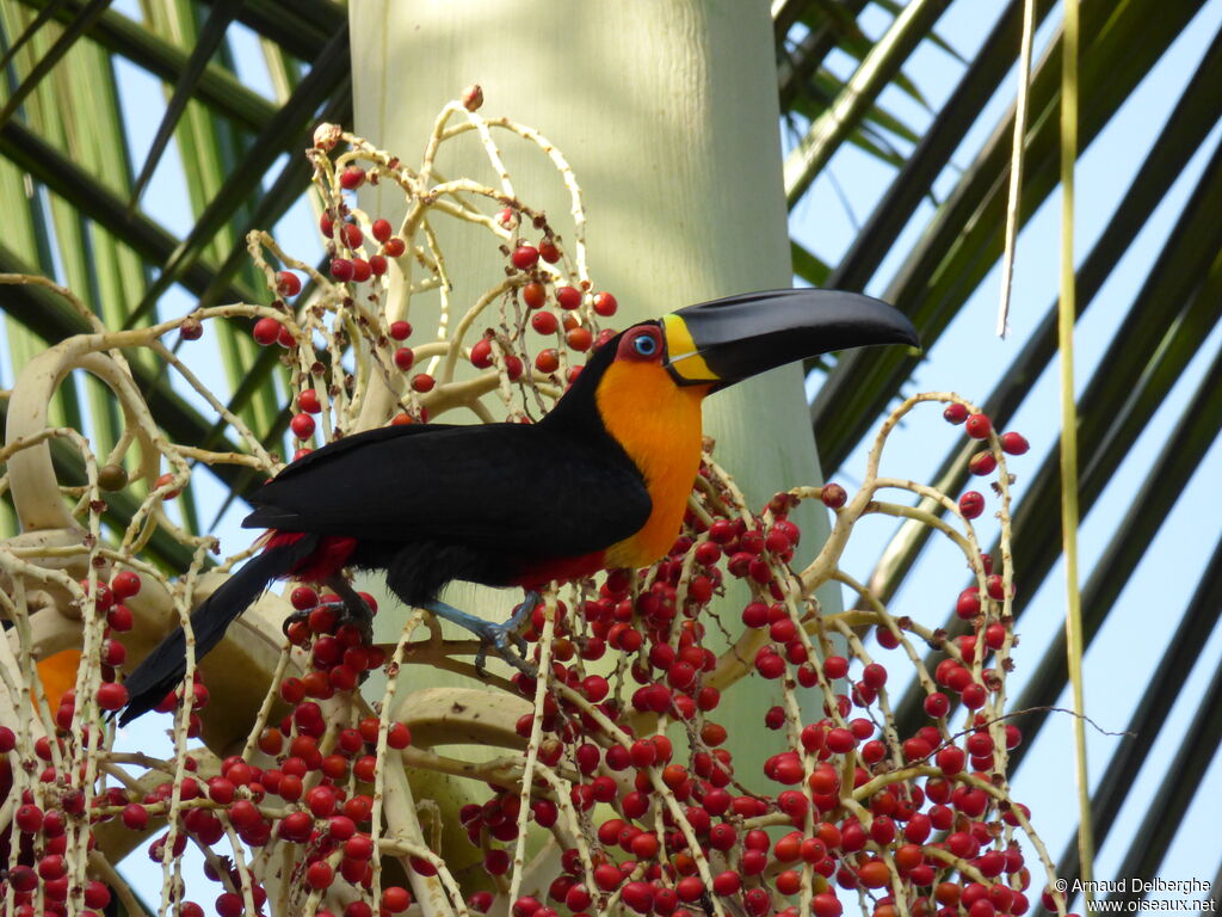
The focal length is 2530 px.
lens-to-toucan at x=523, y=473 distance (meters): 1.29
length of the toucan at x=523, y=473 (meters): 0.43
